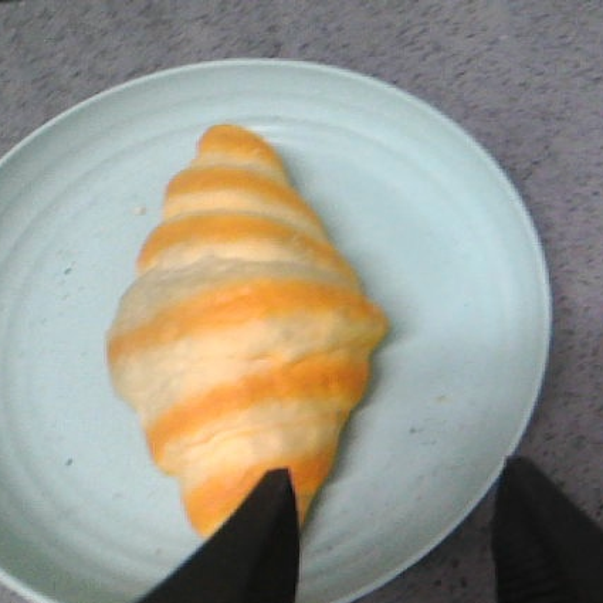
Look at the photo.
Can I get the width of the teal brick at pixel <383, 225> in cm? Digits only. No teal brick in this image.
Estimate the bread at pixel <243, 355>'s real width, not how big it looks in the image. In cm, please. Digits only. 7.9
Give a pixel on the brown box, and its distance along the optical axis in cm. Not in view.
